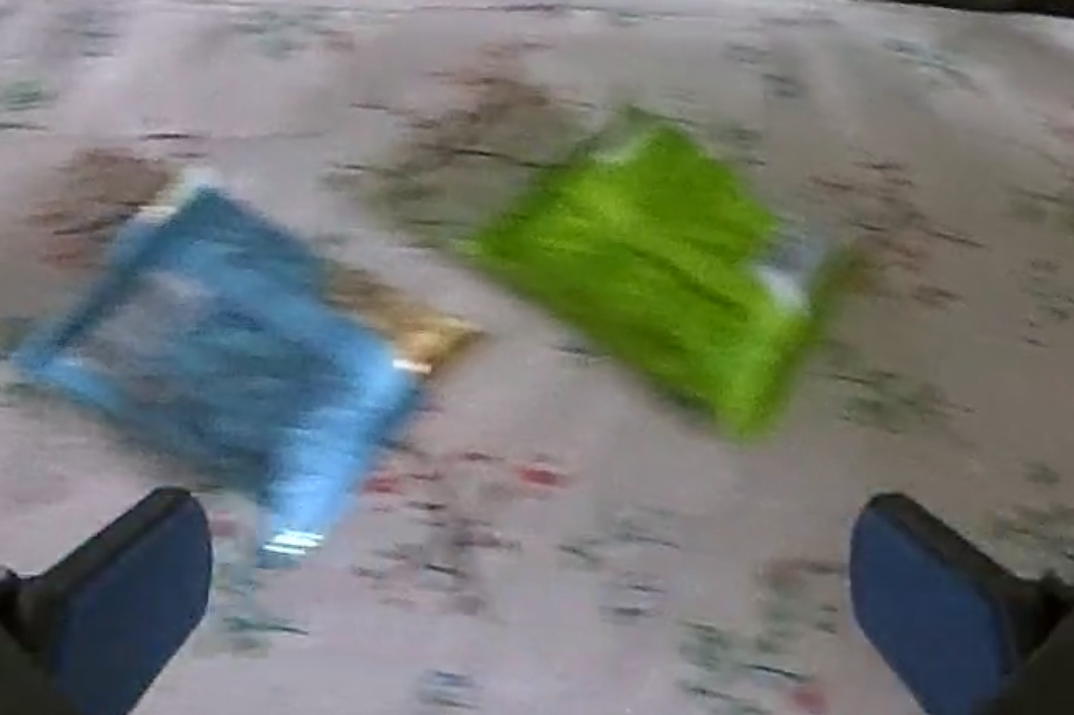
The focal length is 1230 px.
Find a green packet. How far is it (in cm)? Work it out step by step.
Position in the image: (643, 238)
Edges: (546, 174), (805, 349)
Span in the image = √((805 - 546)² + (349 - 174)²) = 313 px
True span ≈ 7.6 cm
Depth = focal length · true span / span in the image = 1230 · 7.6 / 313 = 29.9 cm
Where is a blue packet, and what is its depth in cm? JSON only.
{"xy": [220, 344], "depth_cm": 25.3}
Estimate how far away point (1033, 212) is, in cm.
34.4
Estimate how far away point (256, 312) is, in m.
0.260
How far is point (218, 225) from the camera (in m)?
0.282
